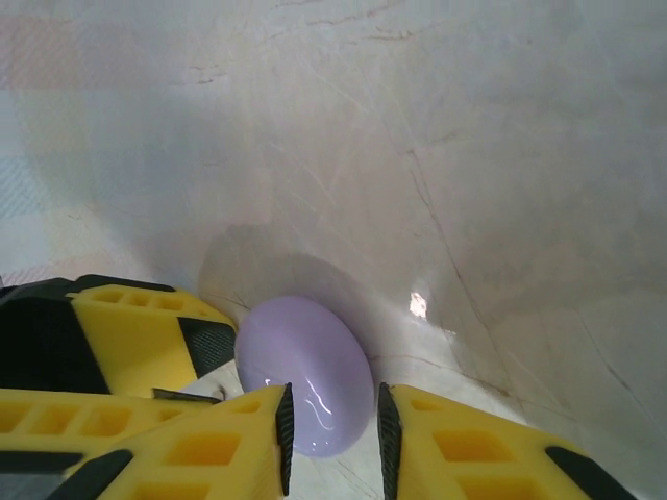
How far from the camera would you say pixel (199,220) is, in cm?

About 16.1 cm.

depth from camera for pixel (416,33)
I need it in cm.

I'd estimate 8.3 cm.

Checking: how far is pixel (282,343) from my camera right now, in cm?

I'd say 11.4 cm.

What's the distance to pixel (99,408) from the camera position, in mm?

Somewhere near 106 mm.

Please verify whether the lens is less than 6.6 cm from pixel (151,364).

no

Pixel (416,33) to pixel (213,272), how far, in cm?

11.7 cm or so.

